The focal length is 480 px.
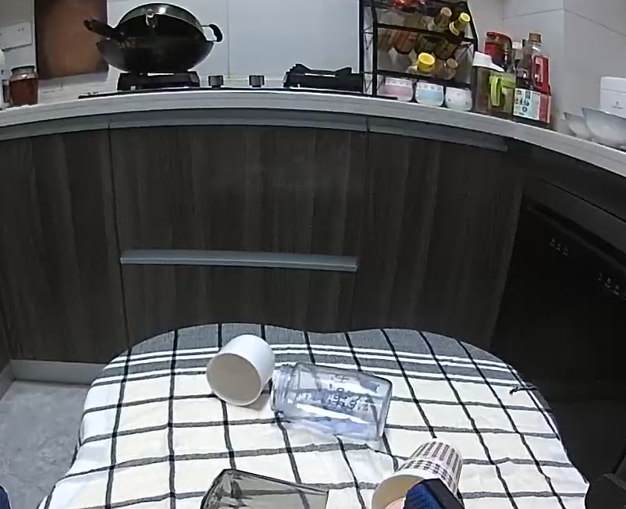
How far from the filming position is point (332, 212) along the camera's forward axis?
1.156 metres

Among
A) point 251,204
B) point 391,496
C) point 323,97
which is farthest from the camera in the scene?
point 251,204

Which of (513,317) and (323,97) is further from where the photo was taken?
(513,317)

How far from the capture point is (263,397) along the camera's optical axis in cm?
54.9

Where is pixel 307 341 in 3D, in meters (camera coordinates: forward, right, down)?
(0.688, -0.008, 0.125)

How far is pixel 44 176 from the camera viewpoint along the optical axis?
1051 mm

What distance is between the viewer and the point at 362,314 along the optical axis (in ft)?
4.097

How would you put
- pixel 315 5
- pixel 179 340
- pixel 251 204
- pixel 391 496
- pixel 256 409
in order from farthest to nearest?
pixel 315 5
pixel 251 204
pixel 179 340
pixel 256 409
pixel 391 496

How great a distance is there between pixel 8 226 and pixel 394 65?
128.9 centimetres

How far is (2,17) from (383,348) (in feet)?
5.640

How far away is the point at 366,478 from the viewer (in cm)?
44.1

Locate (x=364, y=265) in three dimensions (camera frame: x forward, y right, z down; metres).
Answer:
(1.207, 0.131, 0.026)

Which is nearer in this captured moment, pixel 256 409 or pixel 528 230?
pixel 256 409

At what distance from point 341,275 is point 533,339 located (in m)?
0.504

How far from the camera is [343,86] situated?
1.250m

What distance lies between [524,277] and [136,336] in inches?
40.26

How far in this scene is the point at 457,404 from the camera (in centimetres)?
57.3

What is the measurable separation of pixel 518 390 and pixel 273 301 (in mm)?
723

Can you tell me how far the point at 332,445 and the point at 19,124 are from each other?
3.425 ft

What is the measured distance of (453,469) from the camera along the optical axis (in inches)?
15.30

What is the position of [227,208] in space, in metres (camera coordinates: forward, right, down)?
(1.132, -0.200, -0.113)

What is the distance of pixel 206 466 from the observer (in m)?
0.429

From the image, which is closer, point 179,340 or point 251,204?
point 179,340
